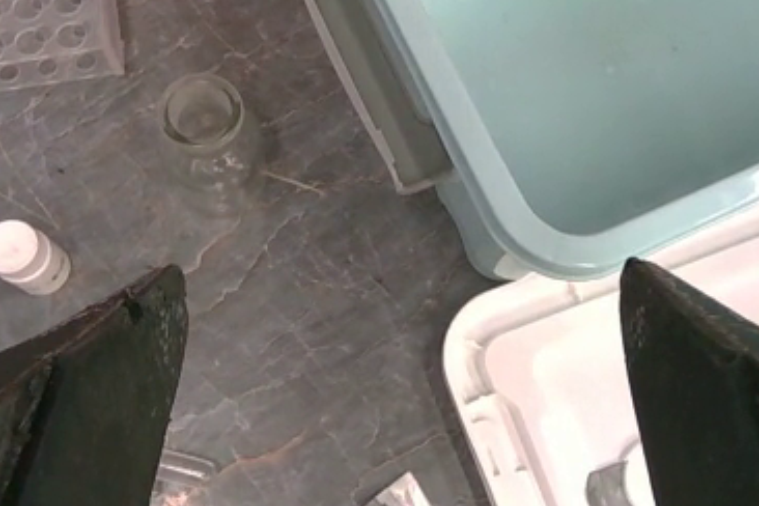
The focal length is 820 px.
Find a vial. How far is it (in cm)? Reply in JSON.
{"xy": [19, 251], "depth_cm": 34.0}
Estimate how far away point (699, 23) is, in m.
0.464
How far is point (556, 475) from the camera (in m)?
0.375
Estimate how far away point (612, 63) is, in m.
0.449
